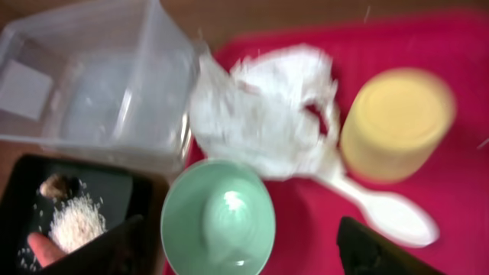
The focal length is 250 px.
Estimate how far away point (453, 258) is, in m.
0.19
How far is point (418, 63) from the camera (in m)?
0.24
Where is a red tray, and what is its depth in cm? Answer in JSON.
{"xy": [437, 42], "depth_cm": 23.9}
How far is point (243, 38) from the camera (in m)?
0.32
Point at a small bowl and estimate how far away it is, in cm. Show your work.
Position in the image: (218, 214)
Edge pixels: (161, 217), (274, 217)
Apparent span = 274 − 161 = 113 px
True span ≈ 11.2 cm
Distance = focal length × true span ÷ apparent span = 250 × 11.2 ÷ 113 = 24.8 cm
